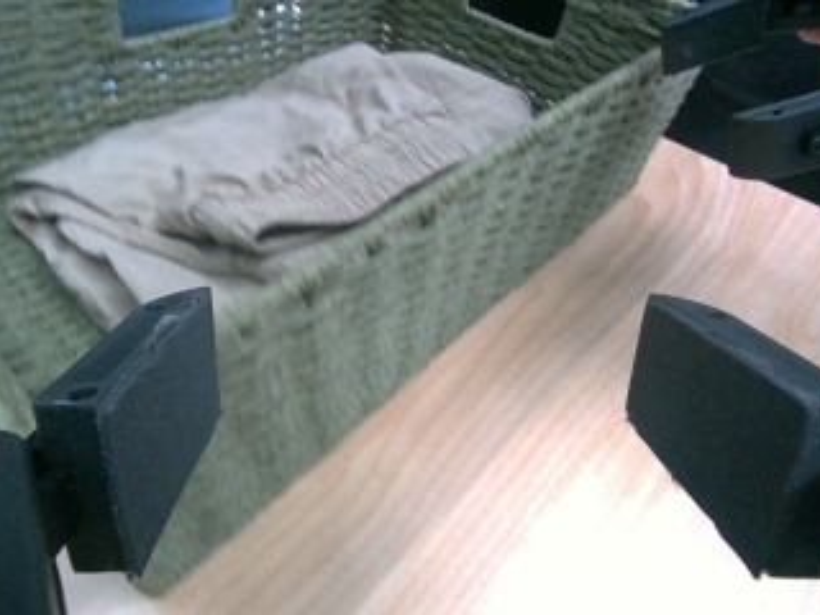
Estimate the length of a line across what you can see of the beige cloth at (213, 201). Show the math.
Actual size ≈ 31.3 cm
Endpoints: (49, 261), (519, 92)
Size in the image = sqrt((519 - 49)^2 + (261 - 92)^2) = 499 px
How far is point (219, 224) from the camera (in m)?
0.261
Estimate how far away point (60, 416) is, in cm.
6.4
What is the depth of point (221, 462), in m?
0.174
